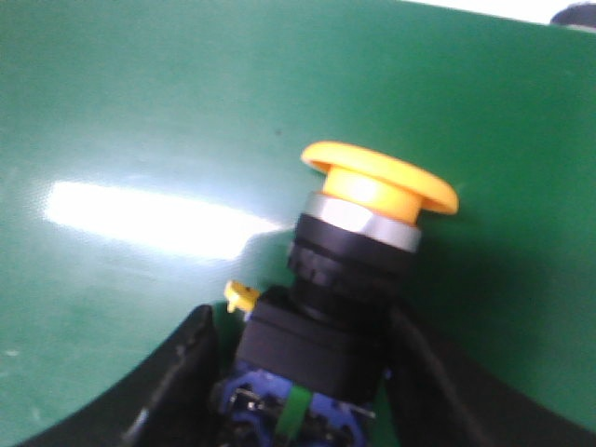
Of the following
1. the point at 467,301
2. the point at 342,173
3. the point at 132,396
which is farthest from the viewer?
the point at 467,301

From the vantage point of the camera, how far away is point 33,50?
131 mm

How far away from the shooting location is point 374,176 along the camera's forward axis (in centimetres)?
9.4

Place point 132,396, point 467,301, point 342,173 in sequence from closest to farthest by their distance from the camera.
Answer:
1. point 132,396
2. point 342,173
3. point 467,301

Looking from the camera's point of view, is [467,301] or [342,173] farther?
[467,301]

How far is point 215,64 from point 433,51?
0.061 metres

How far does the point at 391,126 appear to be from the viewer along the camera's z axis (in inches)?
4.98

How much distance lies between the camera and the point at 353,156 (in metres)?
0.095

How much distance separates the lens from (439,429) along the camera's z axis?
7.8 centimetres

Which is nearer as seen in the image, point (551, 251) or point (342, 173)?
point (342, 173)

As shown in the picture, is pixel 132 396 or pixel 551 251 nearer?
pixel 132 396

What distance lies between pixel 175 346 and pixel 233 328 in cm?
3.2

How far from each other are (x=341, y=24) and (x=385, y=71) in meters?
0.018

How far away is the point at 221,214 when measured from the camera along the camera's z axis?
126 mm

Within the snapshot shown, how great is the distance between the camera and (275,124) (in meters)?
0.128

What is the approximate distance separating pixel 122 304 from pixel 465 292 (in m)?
0.093

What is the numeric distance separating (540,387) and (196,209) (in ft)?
0.337

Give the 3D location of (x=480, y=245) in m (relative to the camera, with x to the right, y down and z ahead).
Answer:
(0.048, 0.008, 0.123)

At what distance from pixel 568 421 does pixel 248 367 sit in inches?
2.27

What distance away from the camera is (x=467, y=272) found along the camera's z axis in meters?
0.123

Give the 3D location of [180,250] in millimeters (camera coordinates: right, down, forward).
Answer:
(-33, 10, 126)

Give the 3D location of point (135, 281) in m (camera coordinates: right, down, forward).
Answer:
(-0.045, 0.019, 0.125)

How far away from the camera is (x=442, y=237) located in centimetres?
12.4
